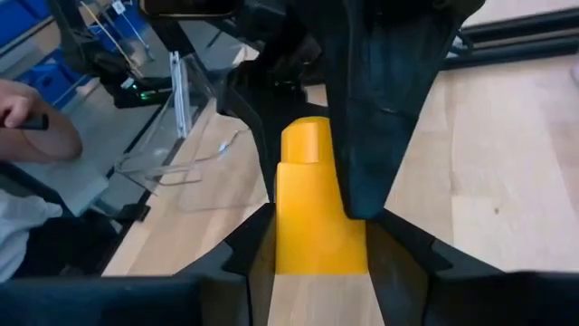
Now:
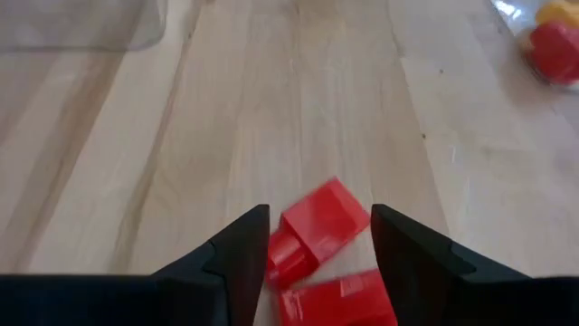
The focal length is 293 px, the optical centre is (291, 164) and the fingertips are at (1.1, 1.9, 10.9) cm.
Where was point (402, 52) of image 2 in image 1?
[455, 191]
